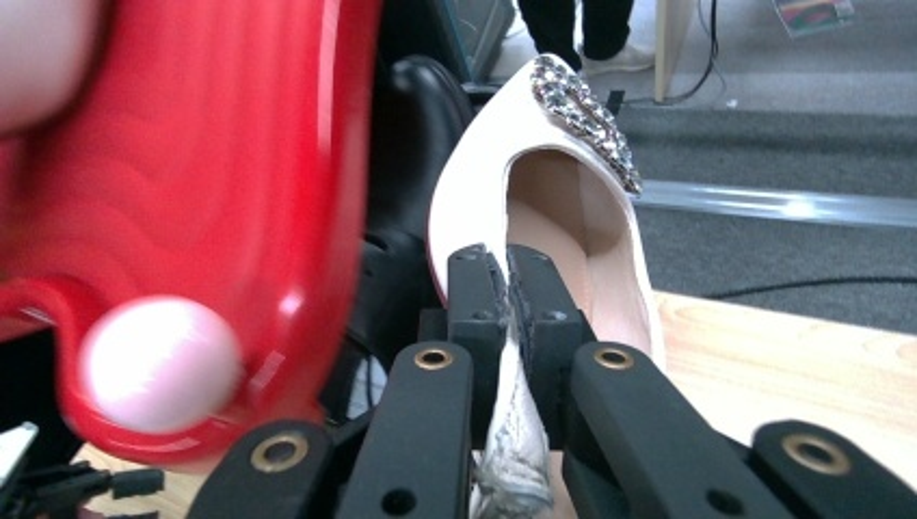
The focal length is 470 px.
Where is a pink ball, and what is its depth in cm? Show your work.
Position in the image: (161, 362)
Edges: (161, 297), (161, 431)
Apparent span = 431 - 297 = 134 px
Physical span ≈ 3.1 cm
Depth = focal length × physical span / apparent span = 470 × 3.1 / 134 = 10.9 cm
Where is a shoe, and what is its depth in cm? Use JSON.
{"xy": [634, 59], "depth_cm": 160.5}
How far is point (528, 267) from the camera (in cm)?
10.8
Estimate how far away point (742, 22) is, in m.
1.60
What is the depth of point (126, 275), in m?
0.18
